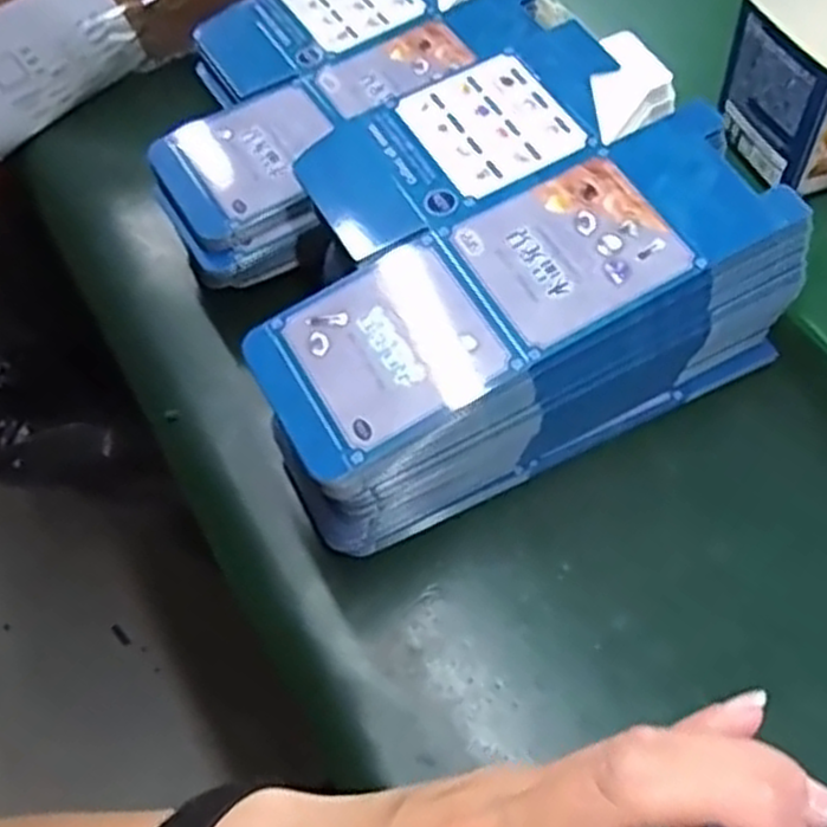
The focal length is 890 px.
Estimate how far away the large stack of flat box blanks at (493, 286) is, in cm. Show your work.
Endpoints: (283, 469), (809, 210)
True size ≈ 29.0 cm
Size in pixels = √((809 - 283)² + (469 - 210)²) = 586 px
Depth = focal length × true size / size in pixels = 890 × 29.0 / 586 = 44.0 cm
